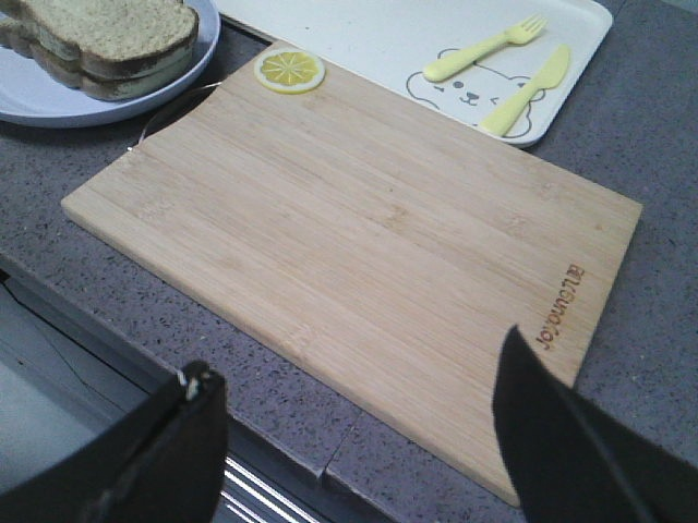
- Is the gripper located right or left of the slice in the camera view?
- Right
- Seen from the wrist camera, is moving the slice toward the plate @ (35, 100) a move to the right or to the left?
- Left
